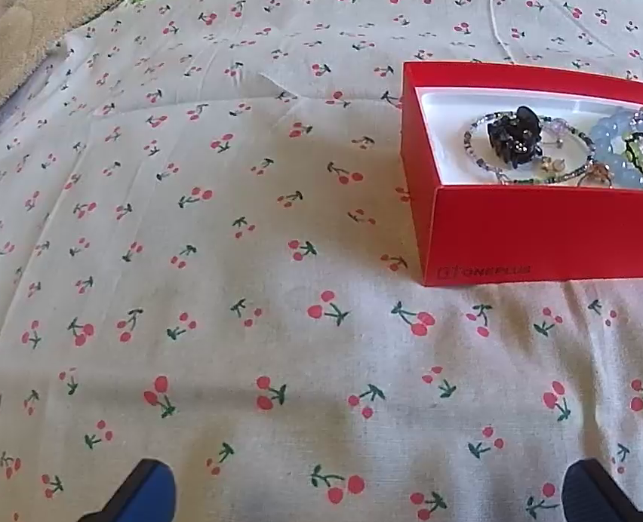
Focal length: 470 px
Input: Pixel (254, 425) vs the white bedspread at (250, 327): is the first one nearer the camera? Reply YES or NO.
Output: YES
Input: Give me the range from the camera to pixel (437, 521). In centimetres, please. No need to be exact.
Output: Around 13 centimetres
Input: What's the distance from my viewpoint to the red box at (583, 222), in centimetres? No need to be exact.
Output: Around 16 centimetres
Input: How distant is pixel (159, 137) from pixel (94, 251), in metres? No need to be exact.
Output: Around 0.09 metres
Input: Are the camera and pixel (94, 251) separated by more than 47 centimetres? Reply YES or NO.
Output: NO
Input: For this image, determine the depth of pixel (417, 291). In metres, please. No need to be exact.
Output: Around 0.19 metres
